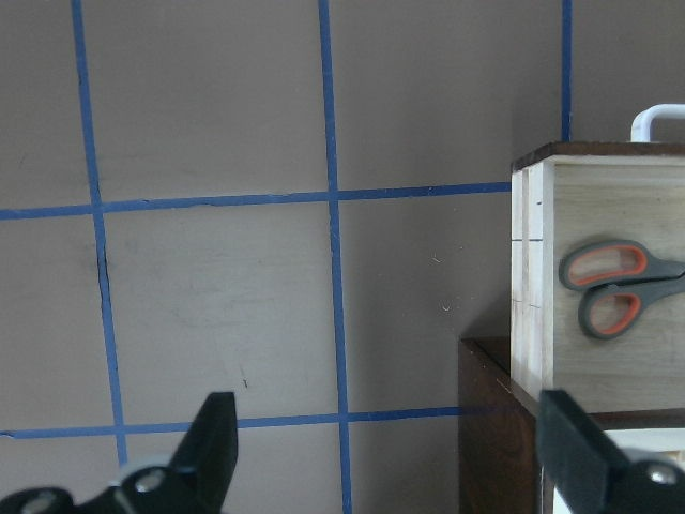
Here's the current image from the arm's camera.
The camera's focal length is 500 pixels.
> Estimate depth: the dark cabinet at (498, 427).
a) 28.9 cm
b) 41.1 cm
b
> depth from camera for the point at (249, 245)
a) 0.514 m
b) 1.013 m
a
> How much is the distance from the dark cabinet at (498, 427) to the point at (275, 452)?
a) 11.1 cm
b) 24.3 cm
b
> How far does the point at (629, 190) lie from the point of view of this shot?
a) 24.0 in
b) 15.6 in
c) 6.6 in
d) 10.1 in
b
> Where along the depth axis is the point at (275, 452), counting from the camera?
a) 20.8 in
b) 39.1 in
a
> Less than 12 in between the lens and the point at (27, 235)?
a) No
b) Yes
a
